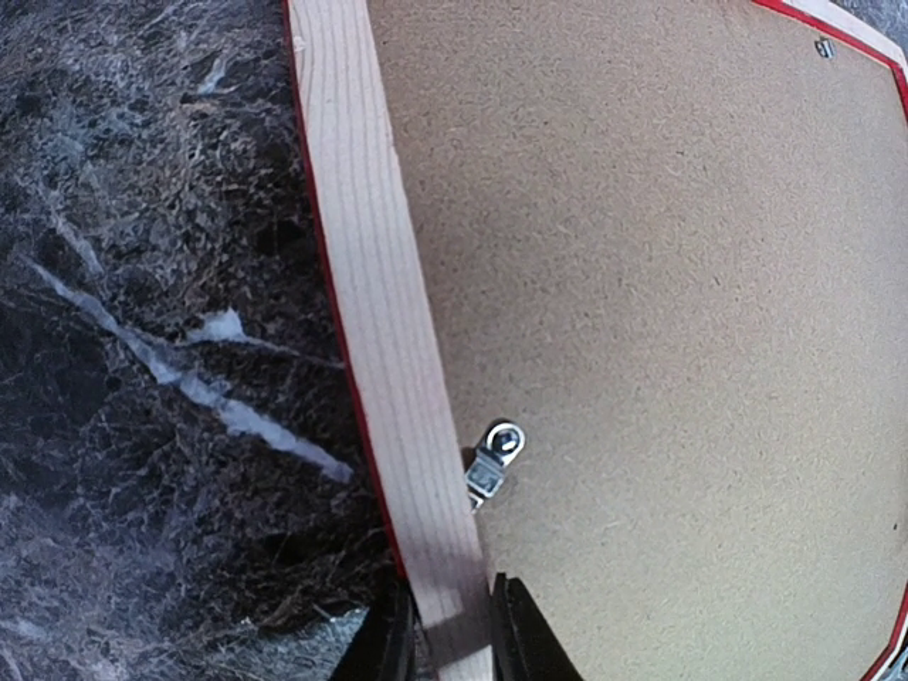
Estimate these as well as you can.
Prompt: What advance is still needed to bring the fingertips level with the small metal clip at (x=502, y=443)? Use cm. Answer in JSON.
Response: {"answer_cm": 2.1}

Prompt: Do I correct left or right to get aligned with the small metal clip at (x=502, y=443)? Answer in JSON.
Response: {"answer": "right"}

